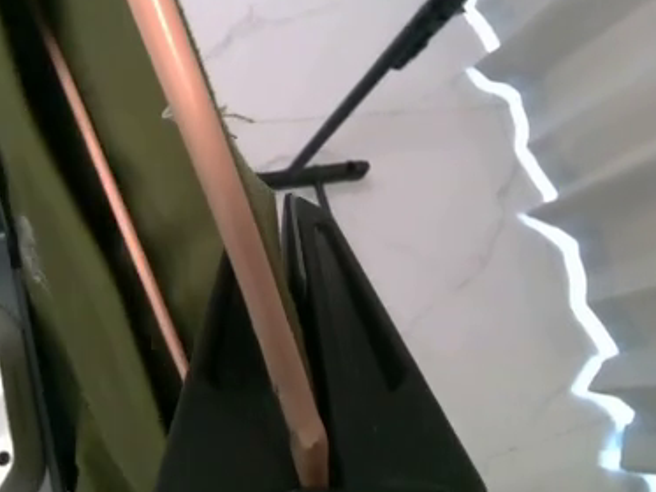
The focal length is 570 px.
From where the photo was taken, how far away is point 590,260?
1454mm

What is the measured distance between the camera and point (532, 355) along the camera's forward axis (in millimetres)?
1377

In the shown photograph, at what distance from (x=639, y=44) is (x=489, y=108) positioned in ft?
1.192

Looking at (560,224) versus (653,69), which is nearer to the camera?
(653,69)

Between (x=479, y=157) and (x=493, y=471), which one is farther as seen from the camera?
(x=479, y=157)

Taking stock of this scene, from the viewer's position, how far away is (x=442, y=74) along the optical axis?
4.985ft

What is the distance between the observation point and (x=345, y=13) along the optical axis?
4.780 feet

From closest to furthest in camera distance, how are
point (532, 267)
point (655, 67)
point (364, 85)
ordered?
point (364, 85), point (655, 67), point (532, 267)

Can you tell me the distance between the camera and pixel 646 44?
49.09 inches

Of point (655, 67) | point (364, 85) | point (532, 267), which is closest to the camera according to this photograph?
point (364, 85)

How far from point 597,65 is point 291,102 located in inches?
26.71

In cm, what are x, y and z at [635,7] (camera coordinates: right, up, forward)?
(62.3, 49.2, 126.2)

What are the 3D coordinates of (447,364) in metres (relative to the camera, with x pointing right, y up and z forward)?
(0.248, -0.253, 1.286)

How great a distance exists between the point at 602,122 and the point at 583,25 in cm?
22.1

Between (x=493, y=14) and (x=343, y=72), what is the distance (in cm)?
47.0

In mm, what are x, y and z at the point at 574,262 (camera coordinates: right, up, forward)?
(580, -37, 1479)

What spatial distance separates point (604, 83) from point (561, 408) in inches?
28.51

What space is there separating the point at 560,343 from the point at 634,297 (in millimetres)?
182

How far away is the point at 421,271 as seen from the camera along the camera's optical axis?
1.328m

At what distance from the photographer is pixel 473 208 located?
4.711 ft

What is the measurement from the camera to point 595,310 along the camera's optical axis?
56.65 inches

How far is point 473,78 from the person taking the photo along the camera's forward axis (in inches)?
61.03

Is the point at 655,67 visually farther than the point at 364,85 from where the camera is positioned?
Yes
